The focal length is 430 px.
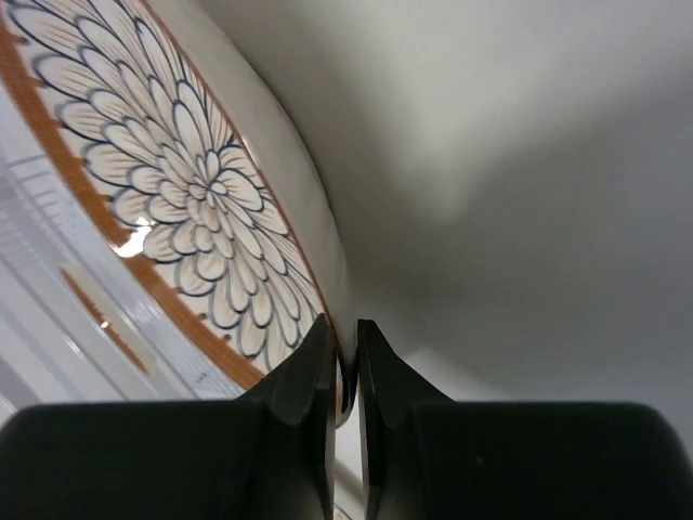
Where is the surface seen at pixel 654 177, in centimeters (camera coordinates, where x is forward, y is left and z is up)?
(7.0, -5.0, 1.5)

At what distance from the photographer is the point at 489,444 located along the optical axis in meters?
0.032

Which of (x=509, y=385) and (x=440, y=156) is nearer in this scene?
(x=440, y=156)

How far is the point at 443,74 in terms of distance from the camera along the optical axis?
85mm

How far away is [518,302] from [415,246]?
31 mm

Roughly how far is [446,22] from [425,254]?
59mm

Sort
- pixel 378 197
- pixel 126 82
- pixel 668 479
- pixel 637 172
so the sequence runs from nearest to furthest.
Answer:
pixel 668 479, pixel 637 172, pixel 378 197, pixel 126 82

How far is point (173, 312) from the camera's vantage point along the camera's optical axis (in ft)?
0.761

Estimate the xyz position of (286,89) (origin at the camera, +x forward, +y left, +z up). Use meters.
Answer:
(0.118, 0.019, 0.049)

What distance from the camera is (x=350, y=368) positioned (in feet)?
0.388

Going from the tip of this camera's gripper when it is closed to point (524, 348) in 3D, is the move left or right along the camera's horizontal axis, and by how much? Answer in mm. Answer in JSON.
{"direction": "right", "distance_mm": 48}

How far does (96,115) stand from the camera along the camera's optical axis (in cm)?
18.9

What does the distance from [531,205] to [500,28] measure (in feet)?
0.112

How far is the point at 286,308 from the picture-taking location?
0.190 meters

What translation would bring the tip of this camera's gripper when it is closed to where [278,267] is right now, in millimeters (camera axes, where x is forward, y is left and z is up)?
(30, 29, 21)

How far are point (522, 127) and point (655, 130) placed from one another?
0.021m

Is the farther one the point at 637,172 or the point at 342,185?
the point at 342,185

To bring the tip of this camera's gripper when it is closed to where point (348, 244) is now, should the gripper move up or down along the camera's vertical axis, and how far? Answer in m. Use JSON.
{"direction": "up", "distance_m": 0.029}

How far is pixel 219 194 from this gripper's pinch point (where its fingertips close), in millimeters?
80

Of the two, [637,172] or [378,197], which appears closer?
[637,172]

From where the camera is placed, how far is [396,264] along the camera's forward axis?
13.1 cm

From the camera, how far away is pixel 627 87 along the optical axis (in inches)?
2.57

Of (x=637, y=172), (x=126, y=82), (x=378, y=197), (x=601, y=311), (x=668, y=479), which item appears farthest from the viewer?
(x=126, y=82)

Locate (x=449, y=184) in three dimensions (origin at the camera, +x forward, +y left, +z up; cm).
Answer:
(9.9, -2.2, 1.9)

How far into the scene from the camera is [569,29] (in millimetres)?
66

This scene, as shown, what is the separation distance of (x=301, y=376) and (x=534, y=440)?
0.065m
